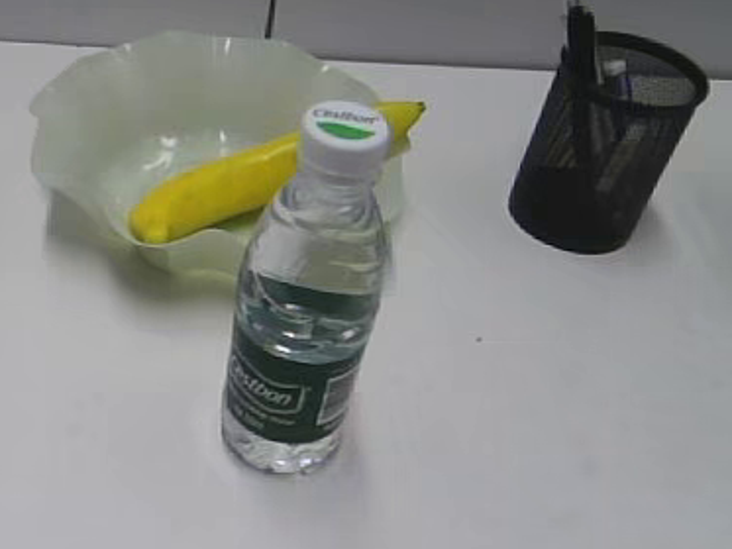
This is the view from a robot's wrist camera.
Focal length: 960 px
Would the pen holder at (607, 138) have to move leftward in the picture to reach its centre?
Answer: yes
Imagine arms parked at each side of the frame. Which arm, right or left, would need to stretch less to reach the banana?
Answer: left
Advising a photographer using on-camera flash on two matching objects: which risks being overexposed, the banana or the bottle at (318, 255)?
Answer: the bottle
